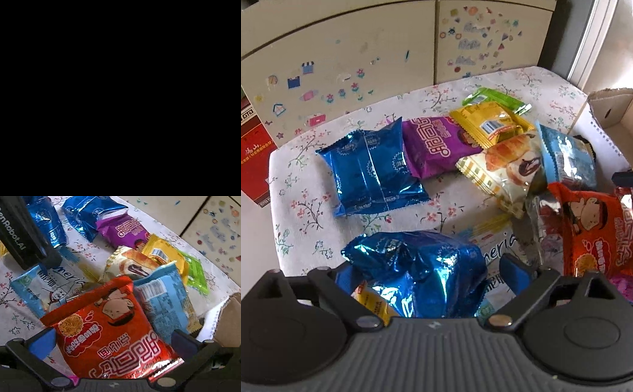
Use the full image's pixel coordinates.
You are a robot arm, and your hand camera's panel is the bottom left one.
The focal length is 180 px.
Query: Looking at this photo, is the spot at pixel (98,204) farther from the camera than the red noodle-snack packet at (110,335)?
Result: Yes.
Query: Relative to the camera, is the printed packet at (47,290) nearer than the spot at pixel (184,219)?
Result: Yes.
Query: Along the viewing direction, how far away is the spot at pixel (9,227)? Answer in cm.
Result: 9.1 cm, roughly.
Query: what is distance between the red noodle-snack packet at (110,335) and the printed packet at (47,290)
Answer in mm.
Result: The distance is about 98 mm.
